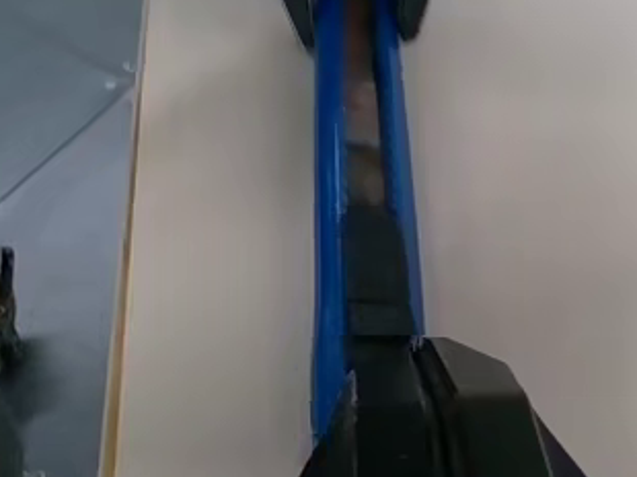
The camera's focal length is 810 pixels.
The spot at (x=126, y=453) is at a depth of 10.1 cm.
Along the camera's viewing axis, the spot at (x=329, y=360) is 10.3 cm out.
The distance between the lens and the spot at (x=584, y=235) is 12.4 cm.
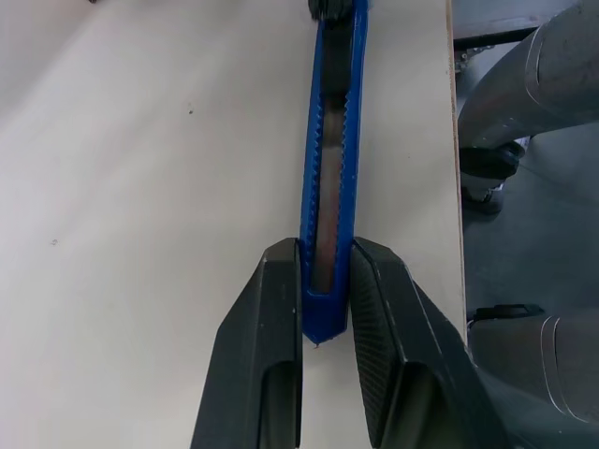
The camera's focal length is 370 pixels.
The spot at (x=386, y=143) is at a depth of 10.6 cm.
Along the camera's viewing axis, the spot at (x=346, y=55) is 11.1 cm out.
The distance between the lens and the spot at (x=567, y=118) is 35.0 cm.
